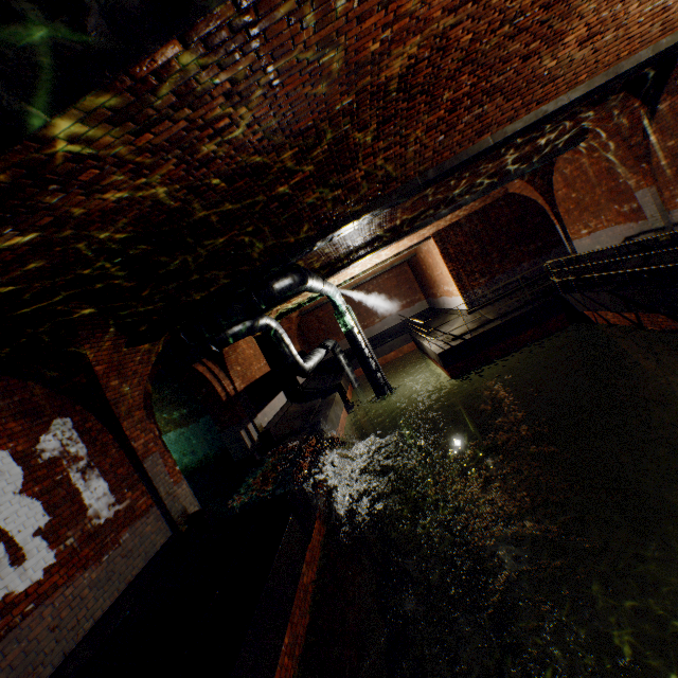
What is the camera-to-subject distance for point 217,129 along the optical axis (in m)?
2.68

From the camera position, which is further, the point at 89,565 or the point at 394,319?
the point at 394,319

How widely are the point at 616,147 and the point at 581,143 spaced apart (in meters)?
0.89

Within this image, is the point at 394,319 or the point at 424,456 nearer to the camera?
the point at 424,456

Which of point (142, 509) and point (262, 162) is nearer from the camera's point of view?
point (262, 162)

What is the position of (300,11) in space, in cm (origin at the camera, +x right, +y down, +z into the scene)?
(-22, -184, 190)

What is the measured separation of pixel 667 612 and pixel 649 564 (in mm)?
1274

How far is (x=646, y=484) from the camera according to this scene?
9.44m

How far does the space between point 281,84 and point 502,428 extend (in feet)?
46.0

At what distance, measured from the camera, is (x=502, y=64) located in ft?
13.1

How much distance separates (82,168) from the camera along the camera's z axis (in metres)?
2.24

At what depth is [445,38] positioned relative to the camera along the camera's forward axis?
3098 mm

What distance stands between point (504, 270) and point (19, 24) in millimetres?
16302

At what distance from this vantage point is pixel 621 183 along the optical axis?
424 inches

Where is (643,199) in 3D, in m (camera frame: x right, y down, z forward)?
(9.03, -4.13, 10.05)

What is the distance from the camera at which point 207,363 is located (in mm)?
10688

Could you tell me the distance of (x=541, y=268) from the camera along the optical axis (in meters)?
14.8

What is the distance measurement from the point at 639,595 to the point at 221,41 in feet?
37.8

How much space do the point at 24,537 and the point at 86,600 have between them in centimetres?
127

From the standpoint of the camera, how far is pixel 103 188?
262 centimetres

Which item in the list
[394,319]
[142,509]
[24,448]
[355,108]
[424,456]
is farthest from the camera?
[394,319]

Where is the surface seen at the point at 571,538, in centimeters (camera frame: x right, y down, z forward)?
(643, 552, 937)

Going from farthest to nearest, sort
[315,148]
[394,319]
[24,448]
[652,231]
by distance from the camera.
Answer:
[394,319] > [652,231] > [24,448] > [315,148]
